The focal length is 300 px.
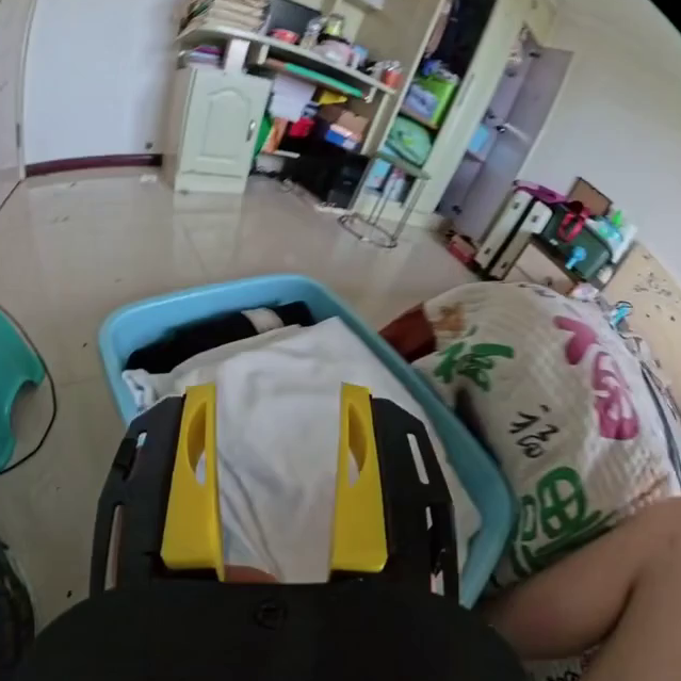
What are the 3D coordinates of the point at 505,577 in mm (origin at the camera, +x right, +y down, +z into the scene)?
(256, 316, 311)

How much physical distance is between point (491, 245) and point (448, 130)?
0.97 m

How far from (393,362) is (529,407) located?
0.632 ft

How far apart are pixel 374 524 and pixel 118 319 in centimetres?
35.8

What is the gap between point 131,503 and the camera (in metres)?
0.06

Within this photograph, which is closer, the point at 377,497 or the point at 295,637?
the point at 295,637

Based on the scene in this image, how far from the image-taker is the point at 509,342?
0.36 metres

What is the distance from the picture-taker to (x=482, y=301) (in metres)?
0.42

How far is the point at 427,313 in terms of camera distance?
0.48 m

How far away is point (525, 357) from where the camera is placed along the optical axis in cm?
33.9

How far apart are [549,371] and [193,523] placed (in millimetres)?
391

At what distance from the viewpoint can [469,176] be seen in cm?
259.5

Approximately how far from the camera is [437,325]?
1.510ft

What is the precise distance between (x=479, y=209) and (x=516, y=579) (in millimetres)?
3056

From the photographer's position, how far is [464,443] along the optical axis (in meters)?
0.38

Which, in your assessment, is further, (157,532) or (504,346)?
(504,346)

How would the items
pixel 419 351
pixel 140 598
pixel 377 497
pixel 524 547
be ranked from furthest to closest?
pixel 419 351 → pixel 524 547 → pixel 377 497 → pixel 140 598

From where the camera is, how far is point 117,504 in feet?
0.18

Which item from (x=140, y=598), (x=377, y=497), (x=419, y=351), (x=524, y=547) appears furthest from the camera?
(x=419, y=351)

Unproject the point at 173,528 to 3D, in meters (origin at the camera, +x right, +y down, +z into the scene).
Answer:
(-0.039, 0.045, 0.055)

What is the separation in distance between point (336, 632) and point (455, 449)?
15.43 inches

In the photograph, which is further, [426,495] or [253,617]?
[426,495]

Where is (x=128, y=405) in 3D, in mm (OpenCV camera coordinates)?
(-194, 57, 225)
